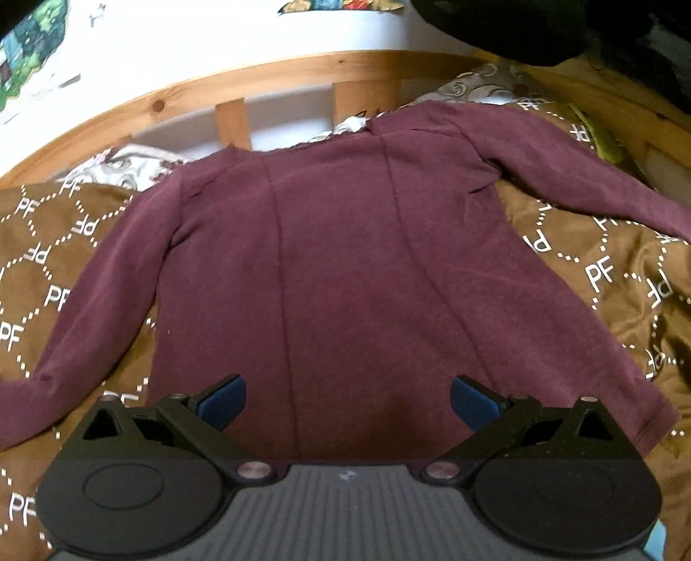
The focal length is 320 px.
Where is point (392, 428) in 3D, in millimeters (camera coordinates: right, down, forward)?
(26, 78, 181)

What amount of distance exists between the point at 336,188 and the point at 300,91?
26.9 cm

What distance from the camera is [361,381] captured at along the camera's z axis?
0.663 ft

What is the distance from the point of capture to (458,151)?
304mm

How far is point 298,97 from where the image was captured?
439mm

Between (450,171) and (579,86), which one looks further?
(579,86)

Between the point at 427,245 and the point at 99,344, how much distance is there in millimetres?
297

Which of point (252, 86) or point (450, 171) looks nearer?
point (450, 171)

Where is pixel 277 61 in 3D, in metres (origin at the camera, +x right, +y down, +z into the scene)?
(-0.107, -0.352, 0.370)

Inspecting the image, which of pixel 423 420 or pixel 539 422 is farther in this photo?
pixel 423 420

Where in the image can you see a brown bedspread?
[52,268]

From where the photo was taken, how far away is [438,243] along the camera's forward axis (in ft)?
0.898

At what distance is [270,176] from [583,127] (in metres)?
0.399

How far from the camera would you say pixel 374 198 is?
298 mm

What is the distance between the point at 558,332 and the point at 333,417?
0.175 metres

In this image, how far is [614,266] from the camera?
0.726 ft

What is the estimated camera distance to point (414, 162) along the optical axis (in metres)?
0.311

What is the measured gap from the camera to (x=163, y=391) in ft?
0.638
